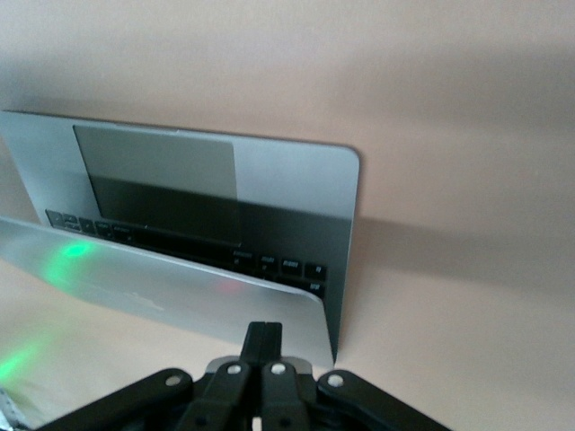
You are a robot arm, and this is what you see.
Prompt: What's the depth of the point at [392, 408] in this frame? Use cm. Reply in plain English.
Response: The point at [392, 408] is at a depth of 9.7 centimeters.

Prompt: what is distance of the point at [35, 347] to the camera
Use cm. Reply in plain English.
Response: In camera coordinates, the point at [35, 347] has a depth of 50.6 centimeters.

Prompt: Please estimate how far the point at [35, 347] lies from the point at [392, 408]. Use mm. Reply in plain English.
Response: The point at [35, 347] and the point at [392, 408] are 590 millimeters apart.

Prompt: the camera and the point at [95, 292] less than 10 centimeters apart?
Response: No

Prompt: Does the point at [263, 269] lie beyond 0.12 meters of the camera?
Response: Yes

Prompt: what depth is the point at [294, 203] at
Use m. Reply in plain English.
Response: The point at [294, 203] appears at a camera distance of 0.240 meters.

